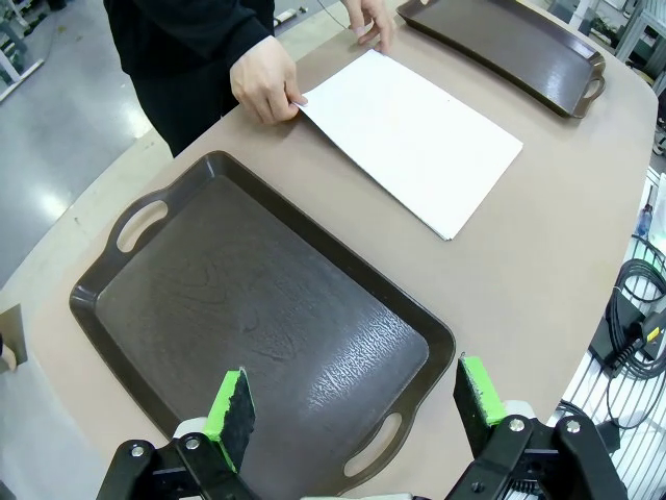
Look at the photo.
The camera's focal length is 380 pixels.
Find the distance between pixel <297, 474> and the camera. Round it.
0.34 meters
Roughly how far is pixel <511, 410> from pixel <177, 293> in the actual scene? Round it.
0.40 meters
Can you tell how much farther the camera is from pixel <263, 191> than from pixel <511, 410>? Round it.
0.35 meters
Give the depth of pixel <143, 401> relative to the camera. Round it.
0.36 meters
Work out how far pixel <177, 293> is from the camera's viewpoint. Round it.
0.41 meters
Distance of pixel <302, 400> from the lens? Round it.
0.37 meters
What distance is pixel <162, 125> from the camera at? Round it.
0.74 meters
